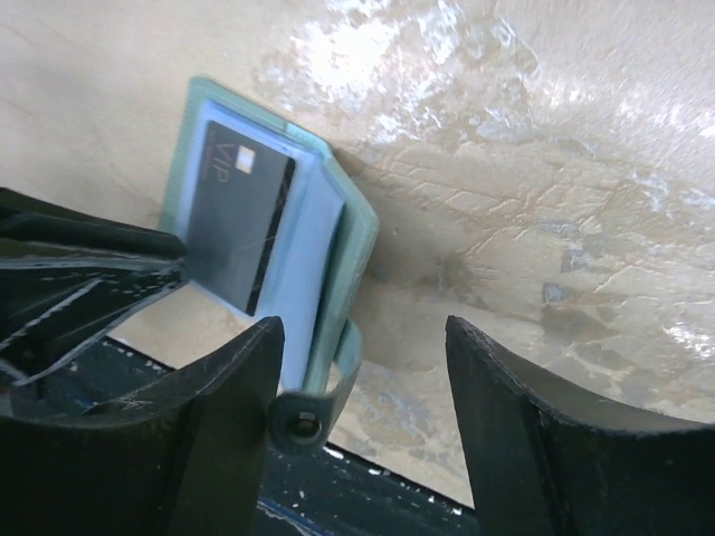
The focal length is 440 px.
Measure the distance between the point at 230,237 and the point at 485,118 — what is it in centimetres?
13.2

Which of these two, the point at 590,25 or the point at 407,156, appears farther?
the point at 407,156

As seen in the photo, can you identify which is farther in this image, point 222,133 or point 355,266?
point 222,133

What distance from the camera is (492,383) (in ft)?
0.311

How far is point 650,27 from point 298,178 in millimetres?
140

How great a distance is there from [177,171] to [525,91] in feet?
0.594

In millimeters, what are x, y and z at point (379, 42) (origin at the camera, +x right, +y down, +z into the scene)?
(5, -95, 179)

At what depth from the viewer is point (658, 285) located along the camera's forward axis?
162mm

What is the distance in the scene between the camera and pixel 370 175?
19.7cm

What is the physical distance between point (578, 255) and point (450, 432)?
105mm

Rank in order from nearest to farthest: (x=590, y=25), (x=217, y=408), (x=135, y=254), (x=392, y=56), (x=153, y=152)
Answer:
(x=217, y=408) → (x=590, y=25) → (x=392, y=56) → (x=135, y=254) → (x=153, y=152)

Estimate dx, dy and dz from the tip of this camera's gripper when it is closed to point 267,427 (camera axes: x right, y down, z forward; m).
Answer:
(-0.027, 0.025, -0.025)

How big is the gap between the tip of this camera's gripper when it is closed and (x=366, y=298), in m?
0.065

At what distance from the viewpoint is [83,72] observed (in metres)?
0.249

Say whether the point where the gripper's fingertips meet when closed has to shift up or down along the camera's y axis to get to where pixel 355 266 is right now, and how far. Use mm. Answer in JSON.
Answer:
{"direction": "up", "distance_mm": 21}

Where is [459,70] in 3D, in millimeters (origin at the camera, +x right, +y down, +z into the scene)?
(36, -79, 170)

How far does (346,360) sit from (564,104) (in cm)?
12.5

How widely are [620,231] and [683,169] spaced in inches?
1.11

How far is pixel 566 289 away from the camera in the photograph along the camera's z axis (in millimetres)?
176

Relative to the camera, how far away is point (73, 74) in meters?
0.252

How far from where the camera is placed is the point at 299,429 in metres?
0.125

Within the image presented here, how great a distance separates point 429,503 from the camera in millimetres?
230

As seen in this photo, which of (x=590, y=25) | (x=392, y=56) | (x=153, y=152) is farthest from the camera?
(x=153, y=152)

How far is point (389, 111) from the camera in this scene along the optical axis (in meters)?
0.185

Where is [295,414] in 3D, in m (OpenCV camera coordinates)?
(-0.020, 0.040, 0.124)

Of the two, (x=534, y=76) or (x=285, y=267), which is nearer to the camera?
(x=534, y=76)

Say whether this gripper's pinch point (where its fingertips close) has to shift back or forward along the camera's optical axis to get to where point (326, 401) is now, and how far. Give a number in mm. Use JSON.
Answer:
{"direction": "back", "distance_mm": 25}
